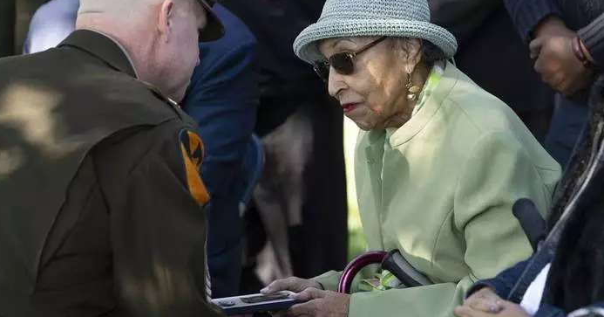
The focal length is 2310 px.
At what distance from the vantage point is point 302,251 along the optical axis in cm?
1024

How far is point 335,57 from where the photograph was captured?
6.86 metres

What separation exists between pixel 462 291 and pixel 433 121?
648mm

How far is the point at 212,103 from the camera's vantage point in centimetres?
870

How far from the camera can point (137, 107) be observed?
5.03 m

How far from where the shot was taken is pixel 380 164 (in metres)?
7.12

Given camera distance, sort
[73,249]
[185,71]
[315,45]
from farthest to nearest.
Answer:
1. [315,45]
2. [185,71]
3. [73,249]

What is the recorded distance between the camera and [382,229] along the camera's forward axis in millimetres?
7004

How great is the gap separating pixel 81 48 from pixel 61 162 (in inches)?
21.7

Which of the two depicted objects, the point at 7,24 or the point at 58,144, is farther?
the point at 7,24

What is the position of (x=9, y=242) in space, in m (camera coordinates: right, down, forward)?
(-0.63, 0.18, 4.93)

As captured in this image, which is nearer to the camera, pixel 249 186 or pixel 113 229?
pixel 113 229

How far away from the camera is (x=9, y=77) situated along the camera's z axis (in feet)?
17.1

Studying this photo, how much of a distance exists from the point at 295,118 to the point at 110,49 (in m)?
4.59

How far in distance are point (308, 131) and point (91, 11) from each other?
4584 mm

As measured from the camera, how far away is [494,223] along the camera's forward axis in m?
6.11

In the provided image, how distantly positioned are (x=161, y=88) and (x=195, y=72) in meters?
2.86

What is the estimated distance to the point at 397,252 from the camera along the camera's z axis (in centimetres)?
671

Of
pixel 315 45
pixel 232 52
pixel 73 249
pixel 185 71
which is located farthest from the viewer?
pixel 232 52

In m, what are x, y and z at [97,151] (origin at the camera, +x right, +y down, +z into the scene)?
(-0.44, -0.01, 4.90)

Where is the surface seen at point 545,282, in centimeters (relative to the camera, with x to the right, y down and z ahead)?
(48, 25, 459)

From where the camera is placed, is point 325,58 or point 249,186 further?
point 249,186

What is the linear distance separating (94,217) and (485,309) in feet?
2.83
